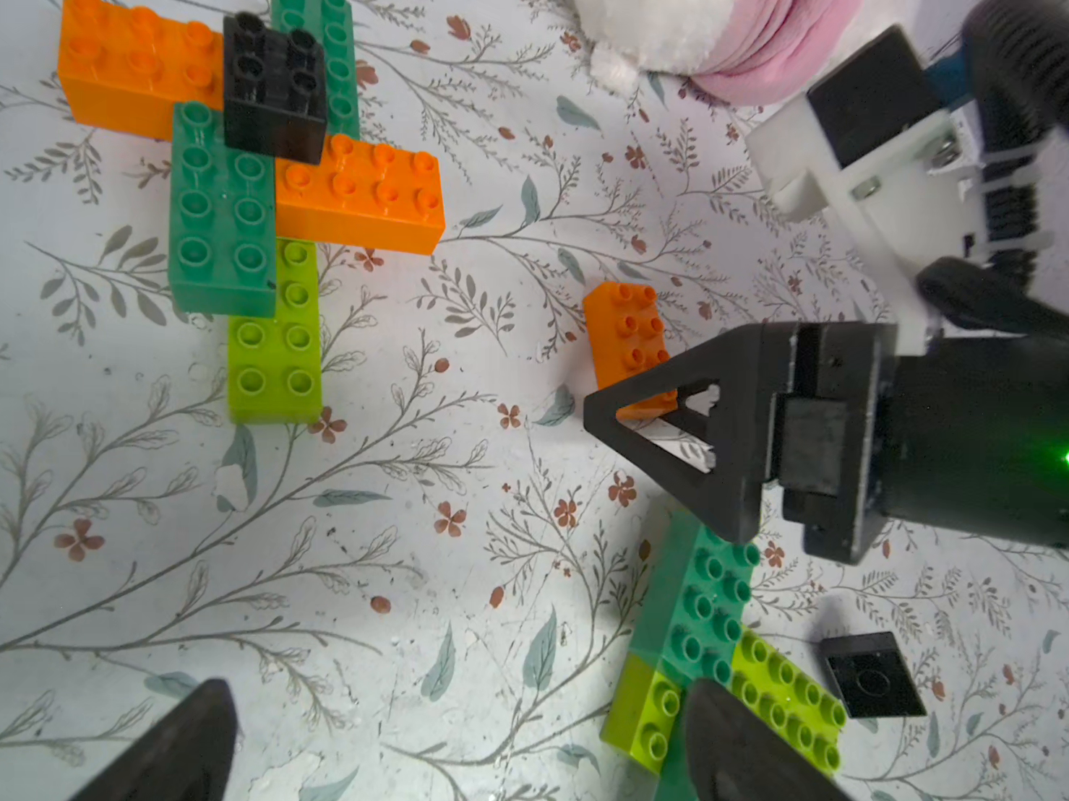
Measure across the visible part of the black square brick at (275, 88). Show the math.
Real span ≈ 3.3 cm
Edge pixels: (223, 88), (327, 88)
Span in pixels = 327 - 223 = 104 px
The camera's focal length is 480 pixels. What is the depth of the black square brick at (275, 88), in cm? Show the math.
Distance from the camera = focal length * real span / span in pixels = 480 * 3.3 / 104 = 15.2 cm
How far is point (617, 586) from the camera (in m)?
0.23
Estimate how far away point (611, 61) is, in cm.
30.0
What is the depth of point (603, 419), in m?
0.21
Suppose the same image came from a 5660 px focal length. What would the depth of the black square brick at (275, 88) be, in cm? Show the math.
Distance from the camera = focal length * real span / span in pixels = 5660 * 3.3 / 104 = 179.6 cm
